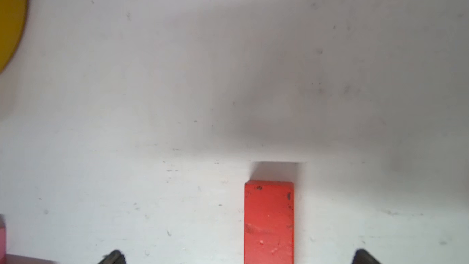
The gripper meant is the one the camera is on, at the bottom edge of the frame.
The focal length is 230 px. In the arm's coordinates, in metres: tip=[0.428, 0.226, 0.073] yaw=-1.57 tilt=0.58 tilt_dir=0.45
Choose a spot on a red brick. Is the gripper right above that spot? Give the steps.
Red brick: at (268, 237)
Going straight down, the gripper lands at: (259, 227)
Offset right in the image ~ 0.005 m
Offset up in the image ~ -0.005 m
Image right, in the arm's axes = (cos(yaw), sin(yaw)) = (cos(-1.57), sin(-1.57)) = (0.001, -1.000)
Image up, in the arm's axes = (-sin(yaw), cos(yaw)) = (1.000, 0.001)
Move = offset right * image right + offset up * image up = 0.005 * (0.001, -1.000) + (-0.005) * (1.000, 0.001) = (-0.005, -0.005) m
Target = tip + move = (0.428, 0.226) + (-0.005, -0.005) = (0.423, 0.221) m
Length of the move = sqrt((-0.005)**2 + (-0.005)**2) = 0.007 m
Lined up (within 0.02 m)? 0.007 < 0.02, so yes
